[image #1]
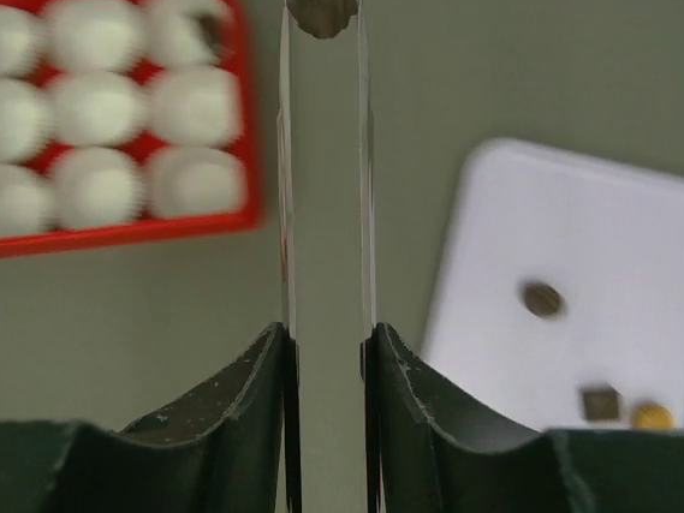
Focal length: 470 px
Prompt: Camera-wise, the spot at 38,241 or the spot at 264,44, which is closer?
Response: The spot at 38,241 is closer.

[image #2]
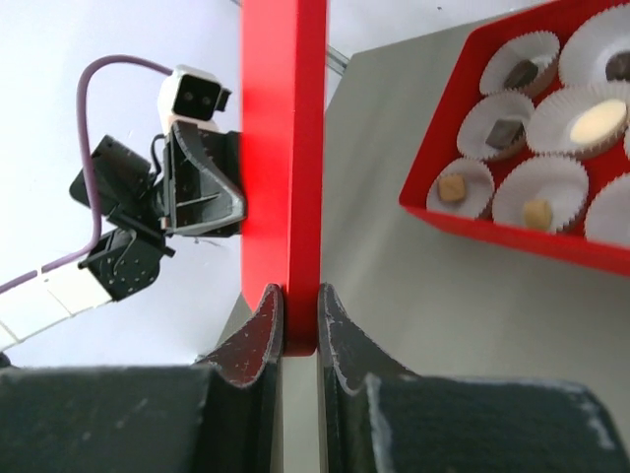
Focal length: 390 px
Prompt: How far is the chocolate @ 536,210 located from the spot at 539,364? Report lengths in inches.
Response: Around 4.7 inches.

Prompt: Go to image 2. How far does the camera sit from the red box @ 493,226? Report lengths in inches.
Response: It's roughly 11.4 inches from the lens.

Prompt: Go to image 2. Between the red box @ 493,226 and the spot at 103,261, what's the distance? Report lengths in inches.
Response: Around 14.8 inches, point to point.

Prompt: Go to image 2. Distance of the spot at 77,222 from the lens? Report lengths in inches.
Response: It's roughly 28.5 inches from the lens.

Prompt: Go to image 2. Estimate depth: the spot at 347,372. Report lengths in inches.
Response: Around 2.8 inches.

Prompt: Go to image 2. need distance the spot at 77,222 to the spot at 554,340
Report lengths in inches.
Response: Looks like 30.5 inches.

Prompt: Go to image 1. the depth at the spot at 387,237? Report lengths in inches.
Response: The spot at 387,237 sits about 15.4 inches away.

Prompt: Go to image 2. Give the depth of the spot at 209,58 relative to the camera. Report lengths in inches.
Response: 28.6 inches.

